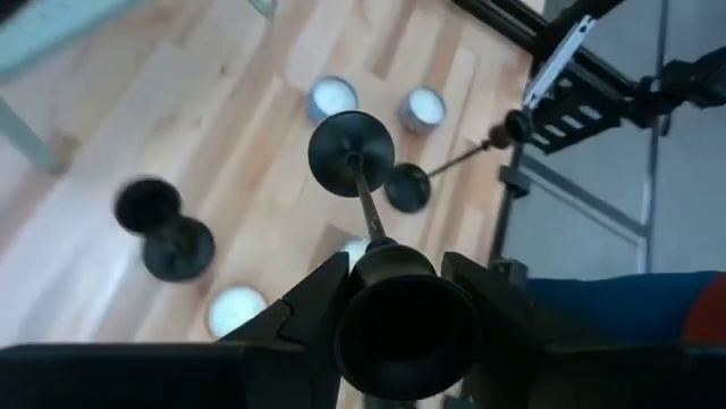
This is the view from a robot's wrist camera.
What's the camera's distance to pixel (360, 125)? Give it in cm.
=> I'd estimate 20.2 cm.
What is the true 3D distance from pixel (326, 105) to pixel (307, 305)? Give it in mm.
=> Approximately 443 mm.
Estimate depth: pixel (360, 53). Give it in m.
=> The camera is 0.573 m from pixel (360, 53).
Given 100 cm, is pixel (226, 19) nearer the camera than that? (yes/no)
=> Yes
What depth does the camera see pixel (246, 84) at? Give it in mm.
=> Close to 487 mm.
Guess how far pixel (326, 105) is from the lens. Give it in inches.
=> Approximately 19.1 in.
